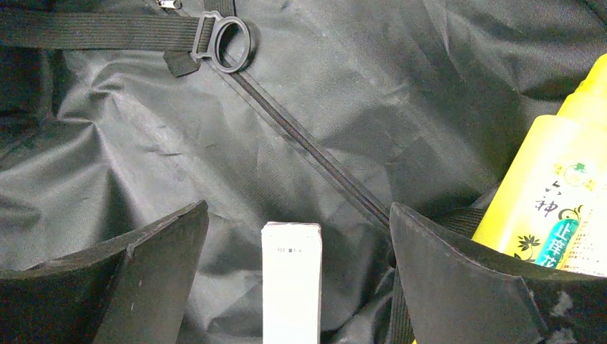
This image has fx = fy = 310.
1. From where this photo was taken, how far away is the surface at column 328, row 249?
Roughly 228 mm.
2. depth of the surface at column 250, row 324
Roughly 229 mm.
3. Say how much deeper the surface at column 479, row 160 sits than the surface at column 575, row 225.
Roughly 48 mm.
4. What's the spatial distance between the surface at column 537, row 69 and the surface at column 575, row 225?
Roughly 105 mm.
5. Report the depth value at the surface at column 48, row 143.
Roughly 234 mm.
